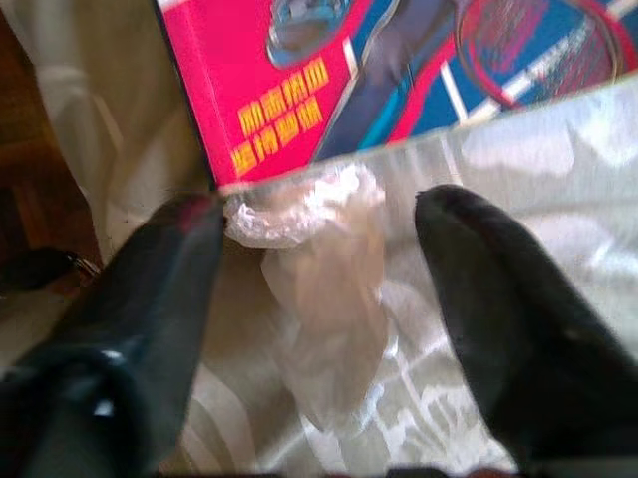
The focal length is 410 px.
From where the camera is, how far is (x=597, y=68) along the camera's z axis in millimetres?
109

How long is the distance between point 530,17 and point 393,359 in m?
0.10

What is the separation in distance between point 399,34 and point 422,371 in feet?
0.31

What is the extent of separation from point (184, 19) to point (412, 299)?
0.10 m

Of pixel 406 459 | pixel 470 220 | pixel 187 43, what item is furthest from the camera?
pixel 406 459

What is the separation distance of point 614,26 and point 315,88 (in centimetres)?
8.3

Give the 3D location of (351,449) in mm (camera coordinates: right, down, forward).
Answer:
(10, 66, 124)

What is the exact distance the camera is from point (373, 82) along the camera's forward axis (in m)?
0.10

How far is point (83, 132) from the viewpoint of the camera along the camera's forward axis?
12.8 cm

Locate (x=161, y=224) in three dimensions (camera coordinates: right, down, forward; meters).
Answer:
(-0.031, -0.002, 0.080)

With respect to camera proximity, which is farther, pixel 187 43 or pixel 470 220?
pixel 187 43

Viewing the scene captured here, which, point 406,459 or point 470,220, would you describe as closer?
point 470,220

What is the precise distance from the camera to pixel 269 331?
0.398 ft

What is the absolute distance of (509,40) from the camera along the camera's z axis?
0.11 meters

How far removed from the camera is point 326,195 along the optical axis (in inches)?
4.15

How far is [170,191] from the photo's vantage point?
0.380ft

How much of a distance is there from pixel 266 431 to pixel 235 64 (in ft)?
0.37

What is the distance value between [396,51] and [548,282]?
0.07 metres

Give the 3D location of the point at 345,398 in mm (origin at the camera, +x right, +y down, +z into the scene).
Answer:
(8, 49, 121)

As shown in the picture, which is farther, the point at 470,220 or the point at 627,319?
the point at 627,319

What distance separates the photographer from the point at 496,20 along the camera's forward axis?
107 mm

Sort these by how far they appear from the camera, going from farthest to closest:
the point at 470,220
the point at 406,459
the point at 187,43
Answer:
the point at 406,459, the point at 187,43, the point at 470,220

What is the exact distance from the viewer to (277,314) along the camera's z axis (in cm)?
11.8
